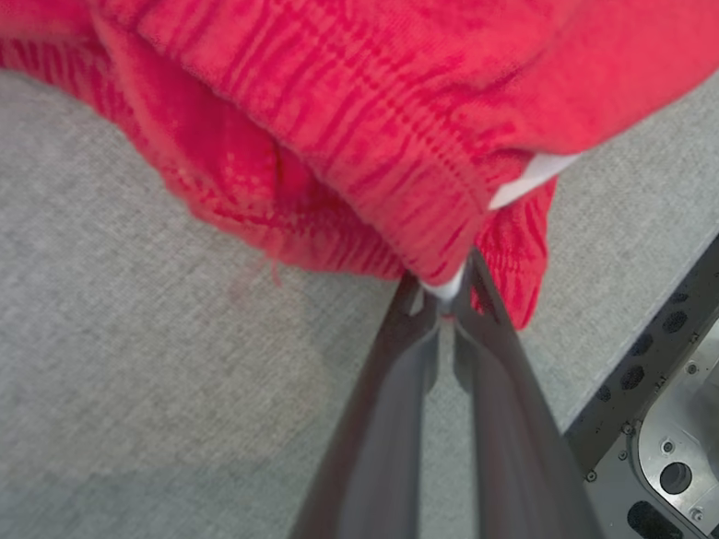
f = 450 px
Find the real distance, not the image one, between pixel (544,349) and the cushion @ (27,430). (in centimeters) The distance is about 11.6cm.
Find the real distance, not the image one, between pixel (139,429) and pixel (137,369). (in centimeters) The distance is about 1.3cm.
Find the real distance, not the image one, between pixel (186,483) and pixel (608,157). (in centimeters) The distance is about 12.5cm.
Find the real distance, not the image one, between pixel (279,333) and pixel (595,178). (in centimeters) The distance is about 8.5cm.
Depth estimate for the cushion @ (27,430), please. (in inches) Estimated at 3.9in.
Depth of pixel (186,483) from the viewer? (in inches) It's about 4.2in away.
